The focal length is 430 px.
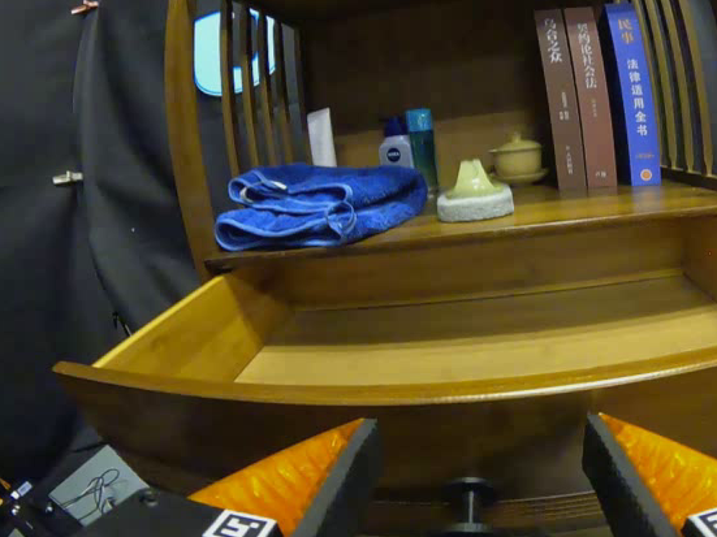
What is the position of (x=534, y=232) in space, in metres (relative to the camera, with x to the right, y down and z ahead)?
(0.138, -0.033, 0.316)

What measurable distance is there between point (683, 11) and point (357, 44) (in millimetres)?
515

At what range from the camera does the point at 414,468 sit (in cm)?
14.9

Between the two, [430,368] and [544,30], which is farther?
[544,30]

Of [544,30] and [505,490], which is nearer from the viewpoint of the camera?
[505,490]

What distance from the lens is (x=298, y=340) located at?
46.7cm

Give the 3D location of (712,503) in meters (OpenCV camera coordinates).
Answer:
(0.073, 0.065, 0.056)

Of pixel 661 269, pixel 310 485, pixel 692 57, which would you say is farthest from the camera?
pixel 661 269

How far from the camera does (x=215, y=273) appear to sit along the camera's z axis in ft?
1.407

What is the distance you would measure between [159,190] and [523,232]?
1.171 m

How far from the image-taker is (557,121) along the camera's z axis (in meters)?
0.441

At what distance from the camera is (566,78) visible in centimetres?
41.7

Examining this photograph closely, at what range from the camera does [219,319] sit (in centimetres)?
40.0

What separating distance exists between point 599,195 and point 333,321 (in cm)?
34.2

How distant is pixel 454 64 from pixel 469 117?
4.23 inches

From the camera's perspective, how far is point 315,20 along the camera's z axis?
0.612 meters

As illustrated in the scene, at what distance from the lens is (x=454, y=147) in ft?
2.129

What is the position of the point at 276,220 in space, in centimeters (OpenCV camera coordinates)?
(-7.9, -5.0, 39.4)

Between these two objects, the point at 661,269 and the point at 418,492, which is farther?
the point at 661,269

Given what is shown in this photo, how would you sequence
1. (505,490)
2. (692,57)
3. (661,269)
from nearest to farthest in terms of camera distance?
(505,490) < (692,57) < (661,269)

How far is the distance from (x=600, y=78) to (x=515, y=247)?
0.266 m

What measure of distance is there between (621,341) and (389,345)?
219mm

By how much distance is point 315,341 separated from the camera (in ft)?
1.497
